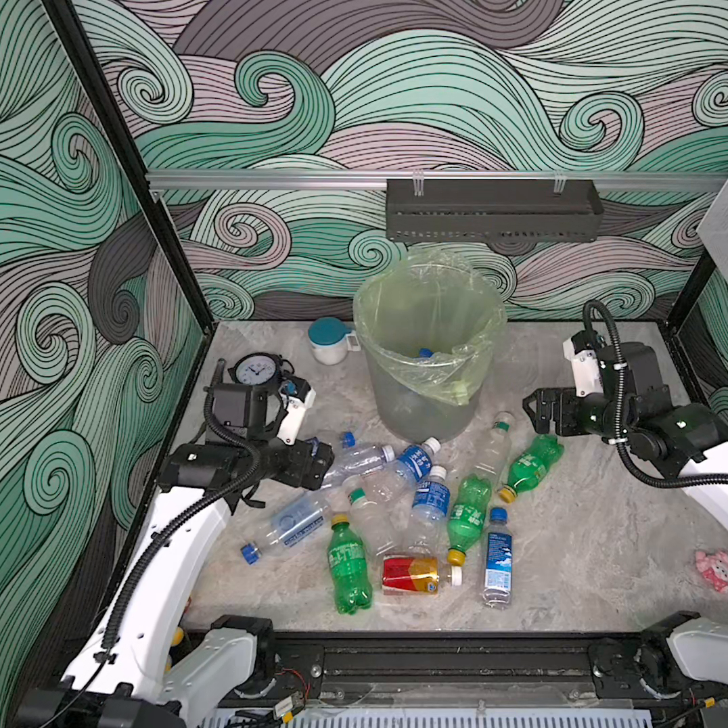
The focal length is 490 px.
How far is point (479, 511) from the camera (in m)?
0.868
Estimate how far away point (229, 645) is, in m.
0.601
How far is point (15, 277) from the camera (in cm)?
68.9
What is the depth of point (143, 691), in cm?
39.2
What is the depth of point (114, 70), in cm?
83.3
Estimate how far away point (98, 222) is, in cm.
86.7
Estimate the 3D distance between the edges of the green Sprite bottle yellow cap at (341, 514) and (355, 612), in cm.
16.2
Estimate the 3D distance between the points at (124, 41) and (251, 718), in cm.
107.8
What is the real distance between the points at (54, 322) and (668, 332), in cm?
130.2
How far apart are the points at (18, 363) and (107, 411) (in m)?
0.212
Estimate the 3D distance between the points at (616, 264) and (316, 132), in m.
0.728
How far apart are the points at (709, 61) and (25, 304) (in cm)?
114.6
